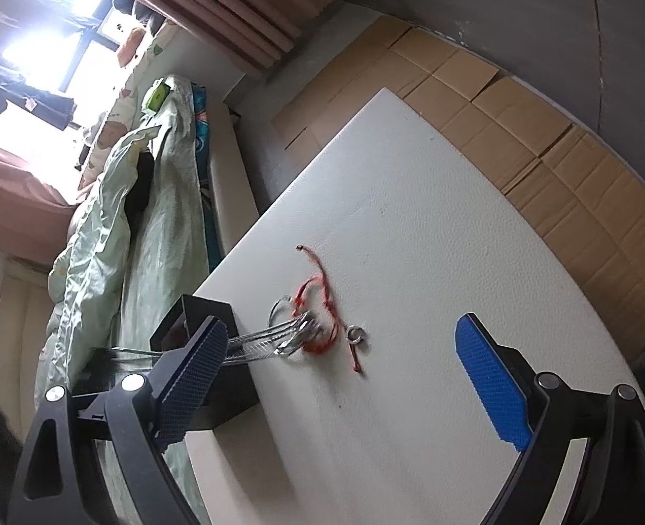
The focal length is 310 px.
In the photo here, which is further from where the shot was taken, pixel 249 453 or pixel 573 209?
pixel 573 209

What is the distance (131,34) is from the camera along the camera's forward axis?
1419 mm

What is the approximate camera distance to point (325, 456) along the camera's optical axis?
21.1cm

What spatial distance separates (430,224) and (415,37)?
1.014 m

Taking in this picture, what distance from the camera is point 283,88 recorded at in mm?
1305

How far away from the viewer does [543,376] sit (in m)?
0.068

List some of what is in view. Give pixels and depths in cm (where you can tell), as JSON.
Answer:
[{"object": "chain", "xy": [269, 345]}, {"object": "white table", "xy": [441, 212], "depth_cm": 19.6}, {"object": "small ring", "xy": [357, 337]}, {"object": "red cord bracelet", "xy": [322, 309]}]

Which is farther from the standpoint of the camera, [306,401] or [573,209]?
[573,209]

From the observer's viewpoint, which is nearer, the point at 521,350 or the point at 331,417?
the point at 521,350

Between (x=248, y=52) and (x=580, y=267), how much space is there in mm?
1567

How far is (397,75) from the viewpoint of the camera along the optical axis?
0.856 m

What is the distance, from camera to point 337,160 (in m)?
0.273

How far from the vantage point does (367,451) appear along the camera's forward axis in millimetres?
191

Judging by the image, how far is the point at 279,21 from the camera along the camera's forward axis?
3.790 ft

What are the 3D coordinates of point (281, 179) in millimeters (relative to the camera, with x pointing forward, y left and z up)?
(1117, 155, 304)

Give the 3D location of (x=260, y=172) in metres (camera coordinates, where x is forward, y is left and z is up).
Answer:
(1.227, 0.258, 0.363)

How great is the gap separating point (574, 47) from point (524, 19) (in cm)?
12.3

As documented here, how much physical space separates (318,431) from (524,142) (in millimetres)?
688
